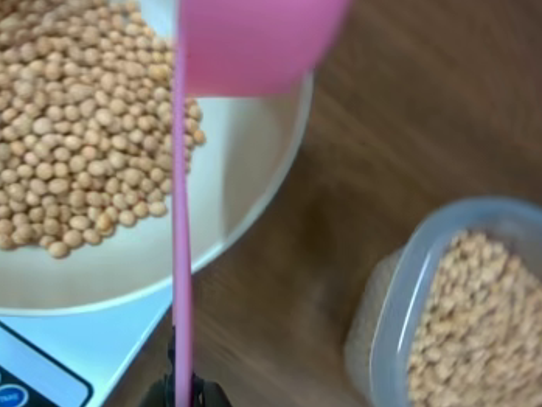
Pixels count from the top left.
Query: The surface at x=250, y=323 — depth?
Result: Maybe 254 millimetres.
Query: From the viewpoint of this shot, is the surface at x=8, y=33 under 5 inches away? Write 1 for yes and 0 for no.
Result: 0
